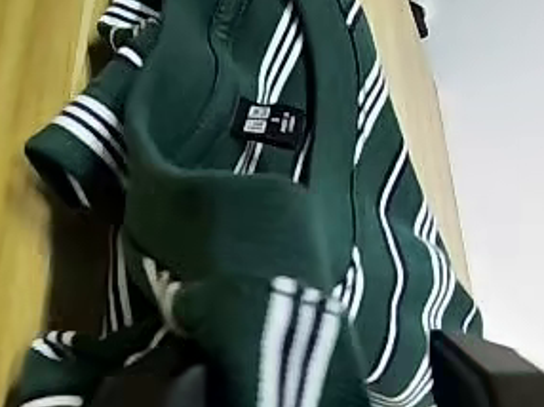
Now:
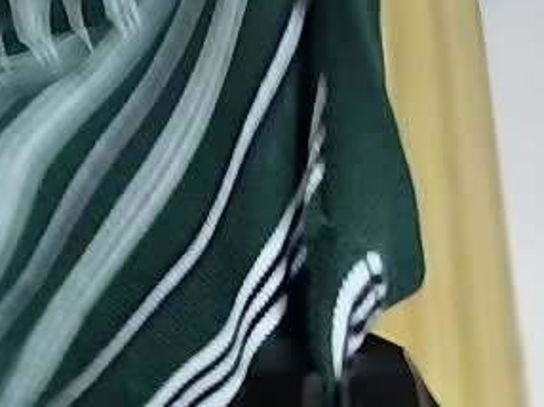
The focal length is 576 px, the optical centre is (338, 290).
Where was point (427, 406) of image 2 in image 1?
on the gripper
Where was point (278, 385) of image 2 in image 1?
on the gripper
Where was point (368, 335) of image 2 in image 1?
on the gripper
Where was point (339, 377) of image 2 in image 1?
on the gripper
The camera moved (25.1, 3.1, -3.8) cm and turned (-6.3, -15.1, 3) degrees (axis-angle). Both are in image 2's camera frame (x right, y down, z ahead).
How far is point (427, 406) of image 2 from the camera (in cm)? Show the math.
Match in image 1: it moves with the camera, so can't triangulate
Estimated depth ≈ 7.3 cm
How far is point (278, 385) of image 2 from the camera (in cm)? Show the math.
Match in image 1: it moves with the camera, so can't triangulate
Estimated depth ≈ 7.5 cm
